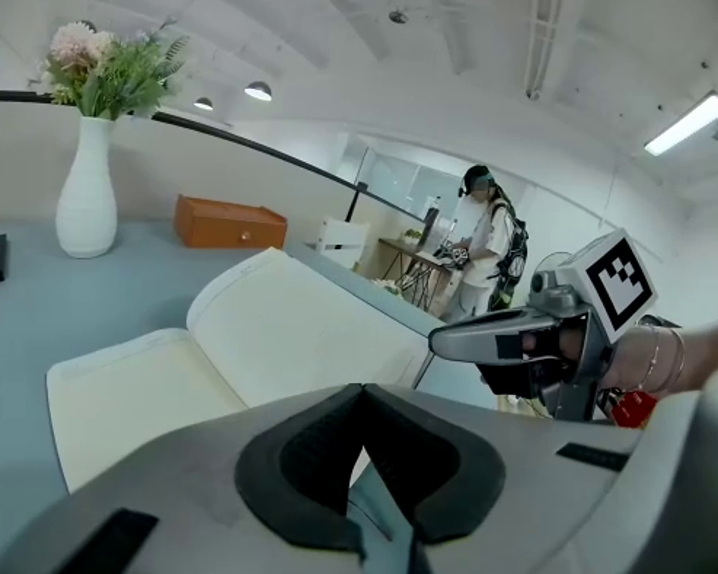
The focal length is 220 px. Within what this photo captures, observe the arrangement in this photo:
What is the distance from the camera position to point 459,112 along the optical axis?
2.688m

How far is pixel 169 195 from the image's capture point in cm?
43.1

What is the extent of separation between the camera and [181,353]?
165 mm

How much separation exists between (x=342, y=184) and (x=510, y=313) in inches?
39.89

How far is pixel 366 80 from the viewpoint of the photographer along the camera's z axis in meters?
3.046

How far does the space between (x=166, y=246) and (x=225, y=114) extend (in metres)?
6.274

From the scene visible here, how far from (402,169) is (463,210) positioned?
152.7 centimetres

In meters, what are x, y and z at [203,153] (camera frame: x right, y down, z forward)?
(-0.413, -0.349, 0.452)

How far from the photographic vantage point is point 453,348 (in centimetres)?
17.5

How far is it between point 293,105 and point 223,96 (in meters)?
1.961

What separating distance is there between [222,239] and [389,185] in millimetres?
4393

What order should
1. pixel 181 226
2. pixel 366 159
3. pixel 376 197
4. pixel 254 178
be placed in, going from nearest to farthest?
1. pixel 181 226
2. pixel 254 178
3. pixel 376 197
4. pixel 366 159

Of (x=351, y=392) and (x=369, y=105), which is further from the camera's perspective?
(x=369, y=105)

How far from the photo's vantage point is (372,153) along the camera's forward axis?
4.167 m

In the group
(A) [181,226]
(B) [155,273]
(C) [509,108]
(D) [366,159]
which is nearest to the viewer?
(B) [155,273]

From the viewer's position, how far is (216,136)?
1.507ft

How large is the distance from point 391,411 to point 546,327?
140 millimetres

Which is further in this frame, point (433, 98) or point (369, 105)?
point (369, 105)

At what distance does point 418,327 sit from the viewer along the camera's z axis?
43.6cm

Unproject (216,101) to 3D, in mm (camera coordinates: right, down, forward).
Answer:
(-3427, -4416, 3704)

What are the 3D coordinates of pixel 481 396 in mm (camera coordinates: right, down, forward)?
(184, 167, 290)

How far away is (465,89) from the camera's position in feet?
8.284

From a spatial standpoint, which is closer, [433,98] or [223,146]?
[223,146]
